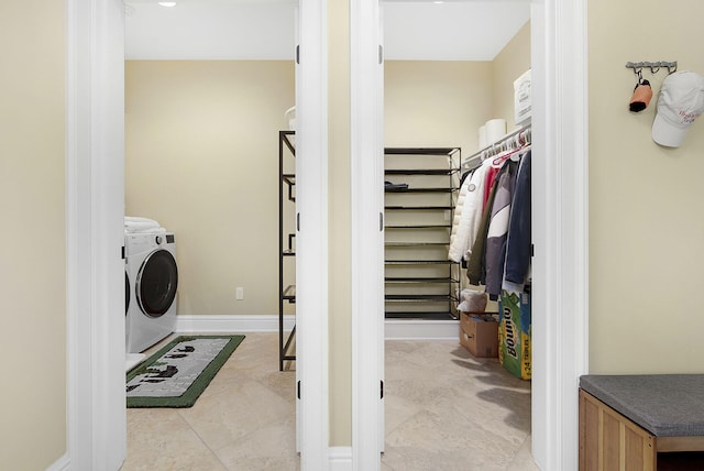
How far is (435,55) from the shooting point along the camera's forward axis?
3244 mm

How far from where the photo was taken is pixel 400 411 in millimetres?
1838

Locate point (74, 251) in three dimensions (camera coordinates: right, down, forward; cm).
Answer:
(-106, 6, 125)

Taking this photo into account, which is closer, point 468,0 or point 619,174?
point 619,174

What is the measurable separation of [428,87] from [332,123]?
7.96 ft

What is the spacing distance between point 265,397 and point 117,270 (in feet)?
3.72

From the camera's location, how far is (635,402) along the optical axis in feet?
3.60

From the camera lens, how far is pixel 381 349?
1408 millimetres

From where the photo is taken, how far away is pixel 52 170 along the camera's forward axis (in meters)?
1.19

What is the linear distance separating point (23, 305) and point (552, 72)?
2.12m

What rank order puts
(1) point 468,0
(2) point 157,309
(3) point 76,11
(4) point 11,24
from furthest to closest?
(2) point 157,309
(1) point 468,0
(3) point 76,11
(4) point 11,24

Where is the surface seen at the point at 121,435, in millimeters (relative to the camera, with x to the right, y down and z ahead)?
(-996, 862, 1419)

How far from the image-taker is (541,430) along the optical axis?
1382mm

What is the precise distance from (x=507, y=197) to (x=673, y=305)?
0.89 m

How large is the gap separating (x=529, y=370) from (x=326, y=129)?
2.04 metres

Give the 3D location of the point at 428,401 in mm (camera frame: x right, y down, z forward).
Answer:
(453, 981, 1947)

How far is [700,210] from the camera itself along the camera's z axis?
1335mm

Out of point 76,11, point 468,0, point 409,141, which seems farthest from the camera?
point 409,141

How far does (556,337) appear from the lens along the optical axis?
4.35ft

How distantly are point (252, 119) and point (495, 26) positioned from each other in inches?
92.3

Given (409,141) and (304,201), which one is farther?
(409,141)

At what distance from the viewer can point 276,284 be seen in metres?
3.28
